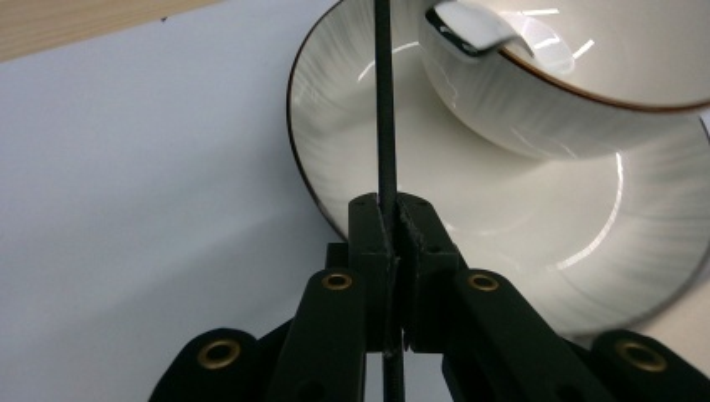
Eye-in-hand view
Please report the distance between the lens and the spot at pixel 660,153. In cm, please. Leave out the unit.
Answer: 16.5
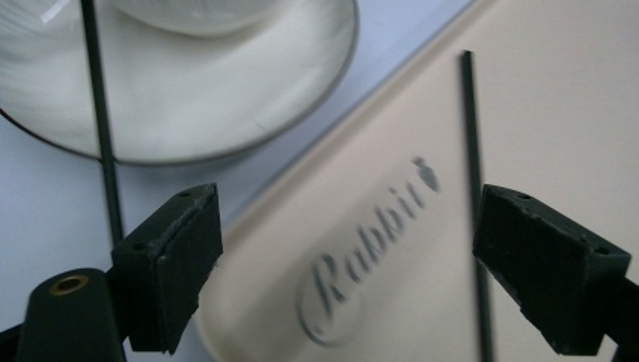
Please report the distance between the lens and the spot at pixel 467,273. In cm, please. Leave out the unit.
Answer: 15.2
